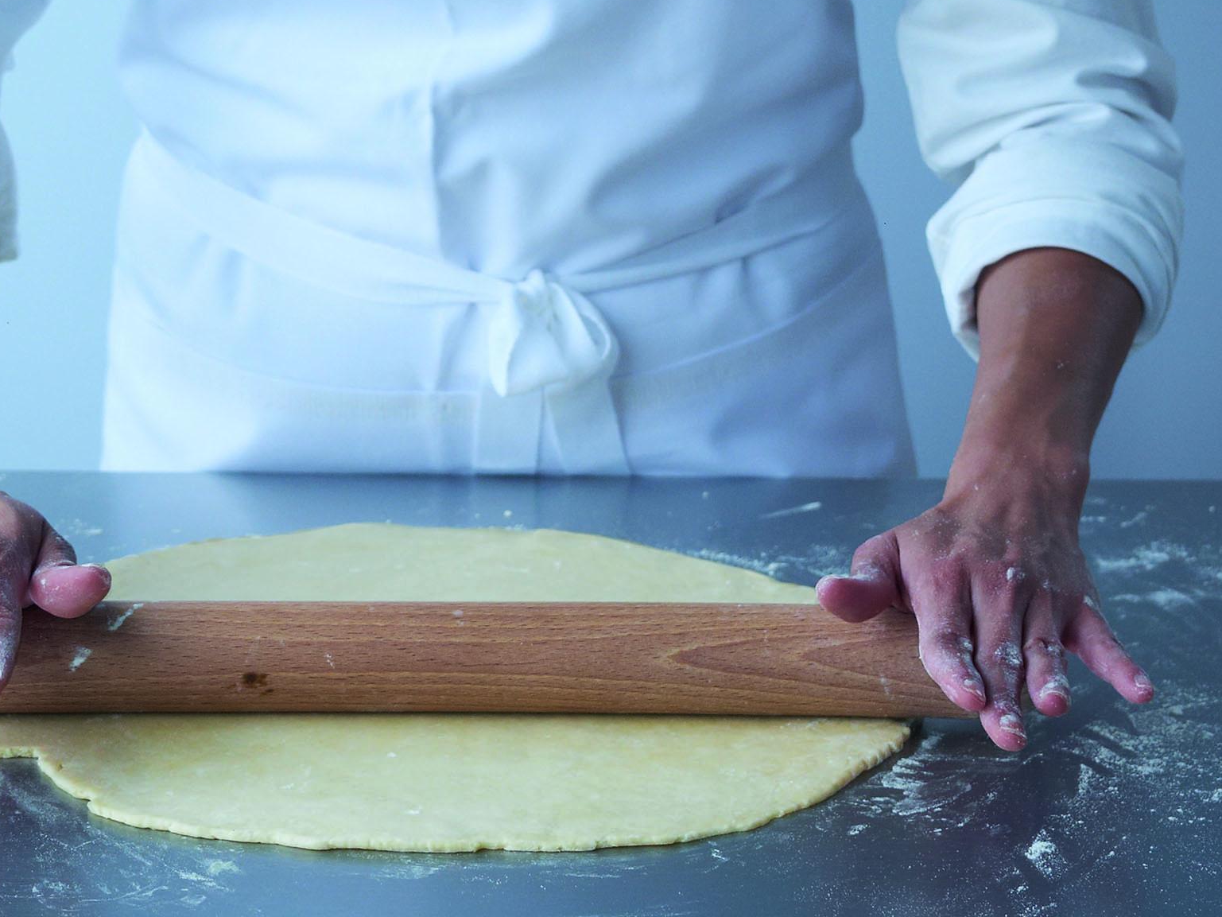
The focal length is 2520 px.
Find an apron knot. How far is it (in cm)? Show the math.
Pixel: (546, 337)
Opposite edges: (490, 331), (618, 346)
Apparent span = √((618 - 490)² + (346 - 331)²) = 129 px
Physical span ≈ 6.5 cm
Distance = focal length · physical span / apparent span = 2520 · 6.5 / 129 = 127.0 cm
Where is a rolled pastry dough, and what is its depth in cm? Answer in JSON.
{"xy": [440, 751], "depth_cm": 97.7}
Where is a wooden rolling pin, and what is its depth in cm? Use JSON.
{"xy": [436, 660], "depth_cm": 98.6}
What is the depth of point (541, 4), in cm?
123.7
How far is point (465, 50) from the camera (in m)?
1.251
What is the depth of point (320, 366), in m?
1.310
